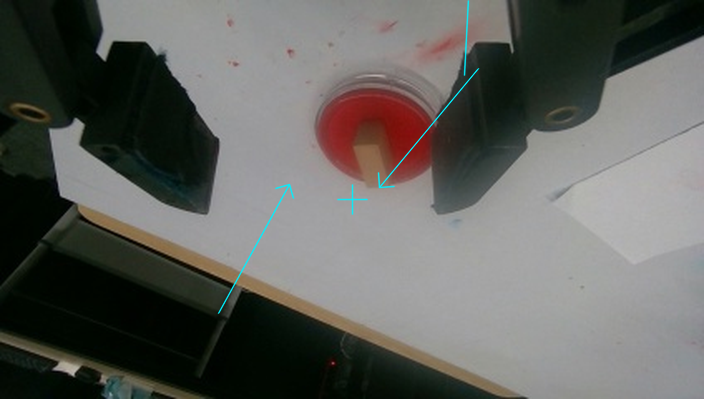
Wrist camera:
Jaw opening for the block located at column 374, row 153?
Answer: 0.8 in
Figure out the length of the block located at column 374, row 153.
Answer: 1.6 in
